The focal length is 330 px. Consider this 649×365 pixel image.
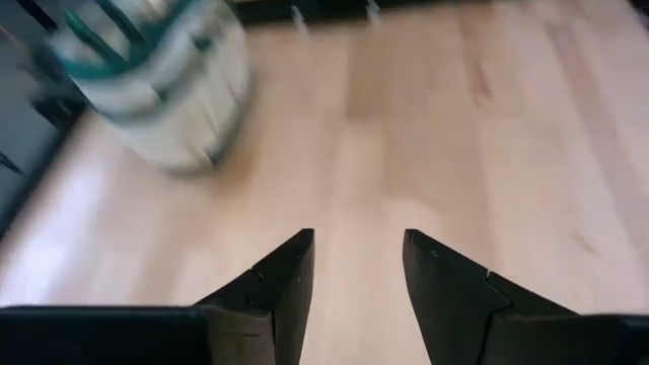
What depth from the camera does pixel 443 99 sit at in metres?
0.37

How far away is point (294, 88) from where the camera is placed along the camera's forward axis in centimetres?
43.5

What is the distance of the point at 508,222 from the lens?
0.929ft

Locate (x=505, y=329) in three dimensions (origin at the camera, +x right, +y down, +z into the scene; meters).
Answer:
(0.030, 0.024, 0.055)

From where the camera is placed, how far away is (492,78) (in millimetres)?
374

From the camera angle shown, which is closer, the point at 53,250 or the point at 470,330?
the point at 470,330

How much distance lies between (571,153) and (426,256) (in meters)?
0.30

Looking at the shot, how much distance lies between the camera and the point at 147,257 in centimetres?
34.0

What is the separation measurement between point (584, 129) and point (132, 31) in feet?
1.39

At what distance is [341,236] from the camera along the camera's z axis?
30.8cm

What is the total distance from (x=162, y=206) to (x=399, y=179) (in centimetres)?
26.5

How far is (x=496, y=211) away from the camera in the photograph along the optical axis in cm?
29.1

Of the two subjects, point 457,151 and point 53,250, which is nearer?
point 457,151

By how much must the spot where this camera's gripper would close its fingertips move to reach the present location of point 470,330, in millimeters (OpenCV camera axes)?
(19, 10, -44)

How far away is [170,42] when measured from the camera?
29.9cm

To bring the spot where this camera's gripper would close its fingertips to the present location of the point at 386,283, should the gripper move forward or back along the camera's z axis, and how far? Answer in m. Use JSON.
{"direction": "forward", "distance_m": 0.167}

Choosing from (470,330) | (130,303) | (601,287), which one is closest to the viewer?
(470,330)

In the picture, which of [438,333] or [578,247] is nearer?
[438,333]

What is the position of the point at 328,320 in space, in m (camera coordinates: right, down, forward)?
(0.001, 0.111, 0.270)

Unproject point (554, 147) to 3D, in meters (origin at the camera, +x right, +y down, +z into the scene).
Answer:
(0.218, -0.037, 0.312)

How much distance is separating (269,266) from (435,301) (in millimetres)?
42

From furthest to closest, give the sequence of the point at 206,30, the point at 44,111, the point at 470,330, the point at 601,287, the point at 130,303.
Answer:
1. the point at 44,111
2. the point at 206,30
3. the point at 130,303
4. the point at 601,287
5. the point at 470,330

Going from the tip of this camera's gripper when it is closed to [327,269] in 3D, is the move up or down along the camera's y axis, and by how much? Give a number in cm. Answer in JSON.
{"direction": "down", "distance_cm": 5.6}

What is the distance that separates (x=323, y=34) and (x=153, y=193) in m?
0.32

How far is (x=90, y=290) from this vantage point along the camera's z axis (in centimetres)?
33.1

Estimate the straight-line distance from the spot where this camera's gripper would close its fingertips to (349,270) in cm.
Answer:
18.8

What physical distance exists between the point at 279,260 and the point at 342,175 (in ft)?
0.88
